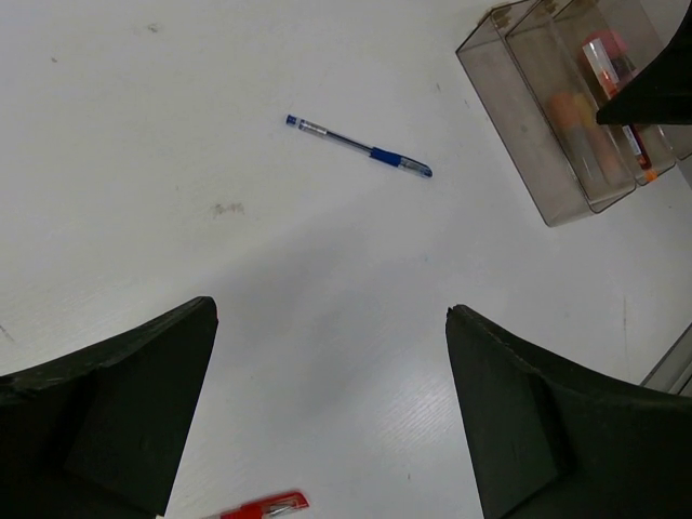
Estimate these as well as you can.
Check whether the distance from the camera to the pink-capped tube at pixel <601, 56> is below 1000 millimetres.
yes
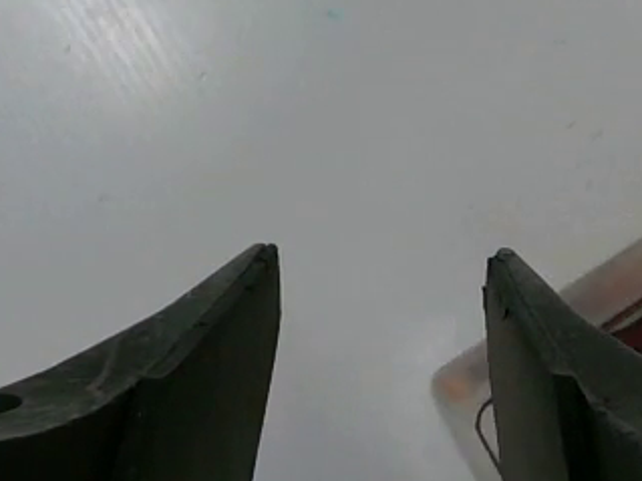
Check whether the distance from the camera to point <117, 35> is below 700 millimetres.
yes
